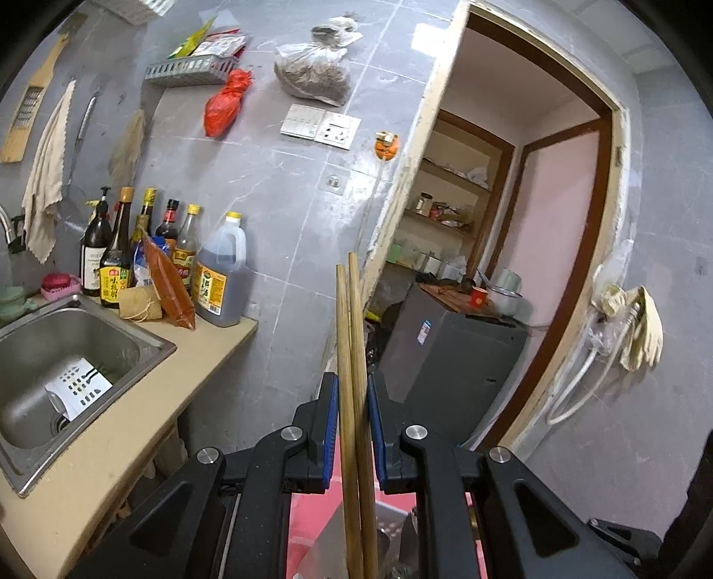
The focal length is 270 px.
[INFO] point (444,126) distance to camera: 157.9 cm.
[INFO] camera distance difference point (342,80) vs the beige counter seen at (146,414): 15.8 cm.
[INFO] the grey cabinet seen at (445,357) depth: 107.1 cm.
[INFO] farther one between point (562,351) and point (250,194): Point (562,351).
